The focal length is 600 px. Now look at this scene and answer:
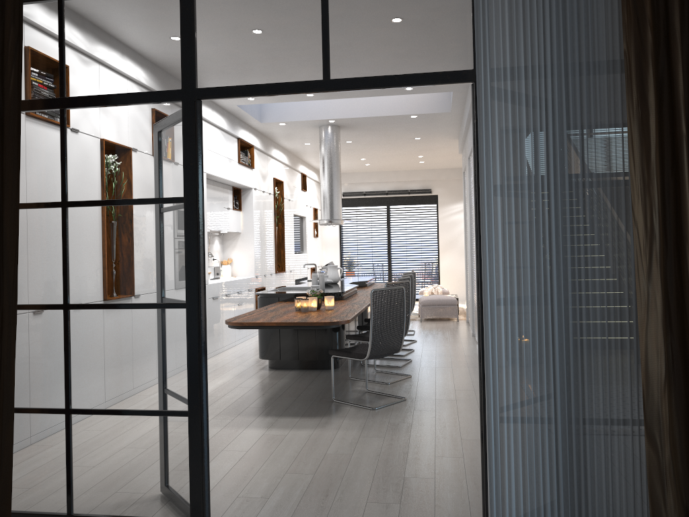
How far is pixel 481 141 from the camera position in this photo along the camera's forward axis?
2435 mm

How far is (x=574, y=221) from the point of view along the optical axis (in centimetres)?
236

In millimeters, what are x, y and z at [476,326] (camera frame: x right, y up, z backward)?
(1866, -1175, -8419)

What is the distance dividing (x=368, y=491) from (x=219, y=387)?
3.01m

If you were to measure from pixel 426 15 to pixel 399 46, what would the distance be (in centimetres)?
19

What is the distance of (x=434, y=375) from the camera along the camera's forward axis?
20.7 feet

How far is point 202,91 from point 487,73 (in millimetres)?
1346

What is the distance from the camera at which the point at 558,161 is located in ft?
7.80

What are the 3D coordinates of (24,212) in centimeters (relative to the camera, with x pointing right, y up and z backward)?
(-163, 16, -303)

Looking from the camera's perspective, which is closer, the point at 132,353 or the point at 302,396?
the point at 132,353

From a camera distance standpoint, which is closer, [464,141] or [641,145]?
[641,145]

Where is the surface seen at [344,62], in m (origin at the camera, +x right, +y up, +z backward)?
(0.00, 0.84, -2.79)

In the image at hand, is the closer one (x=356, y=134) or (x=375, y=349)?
(x=375, y=349)

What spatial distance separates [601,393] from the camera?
233cm

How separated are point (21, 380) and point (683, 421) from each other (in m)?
3.01

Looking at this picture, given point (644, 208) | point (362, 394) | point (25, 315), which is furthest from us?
point (362, 394)

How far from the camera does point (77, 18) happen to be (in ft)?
9.84

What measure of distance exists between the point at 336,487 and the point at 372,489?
0.21 m

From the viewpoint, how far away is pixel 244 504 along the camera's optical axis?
10.5 feet

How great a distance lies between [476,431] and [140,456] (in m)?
2.47

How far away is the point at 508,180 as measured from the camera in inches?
95.7

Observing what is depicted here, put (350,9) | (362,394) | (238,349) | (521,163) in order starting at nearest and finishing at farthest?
(521,163) < (350,9) < (362,394) < (238,349)

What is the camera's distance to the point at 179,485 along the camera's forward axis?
9.50 ft
